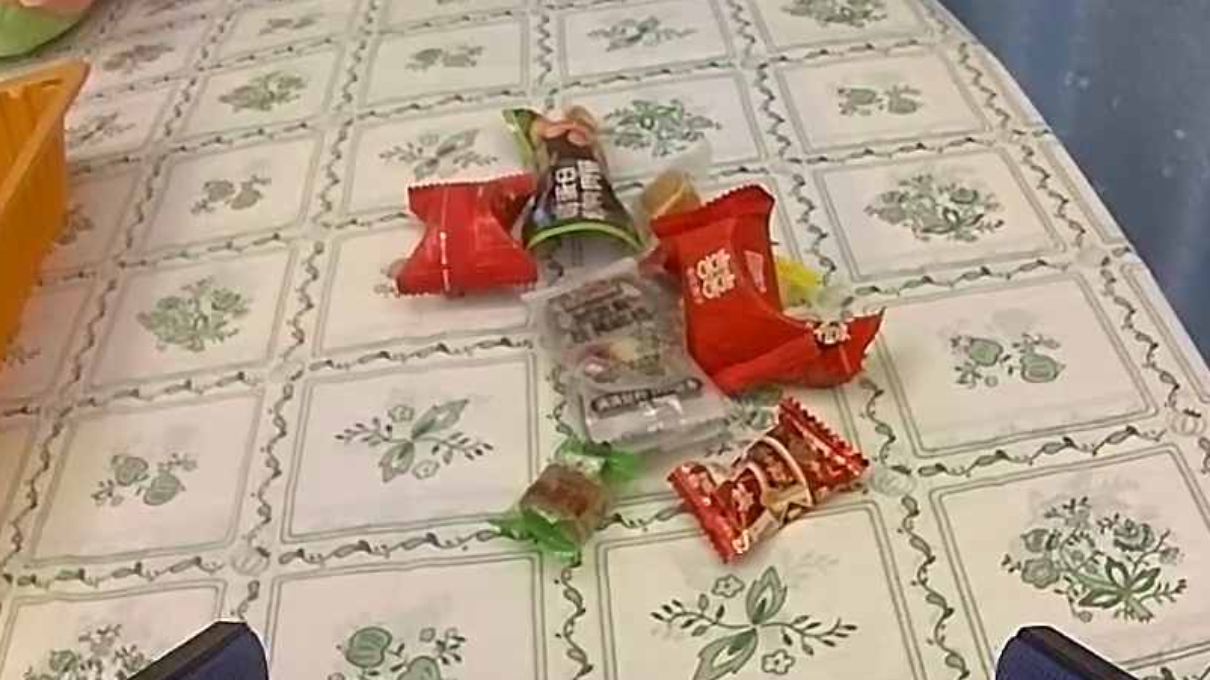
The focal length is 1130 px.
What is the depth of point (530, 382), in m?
0.395
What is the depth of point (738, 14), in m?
0.574
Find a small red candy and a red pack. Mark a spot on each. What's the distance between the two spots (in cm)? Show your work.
Small red candy: pixel (762, 481), depth ≈ 33.0 cm
Red pack: pixel (738, 284), depth ≈ 36.2 cm
Gap in the image plane ≈ 6.0 cm
Depth gap = 36.2 − 33.0 = 3.2 cm
Total distance = √(gap in the image plane² + depth gap²) = √(6.0² + 3.2²) = 6.8 cm
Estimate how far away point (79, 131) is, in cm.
57.6
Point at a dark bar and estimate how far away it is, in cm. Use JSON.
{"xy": [578, 198], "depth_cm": 44.8}
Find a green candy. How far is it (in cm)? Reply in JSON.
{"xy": [565, 499], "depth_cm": 33.5}
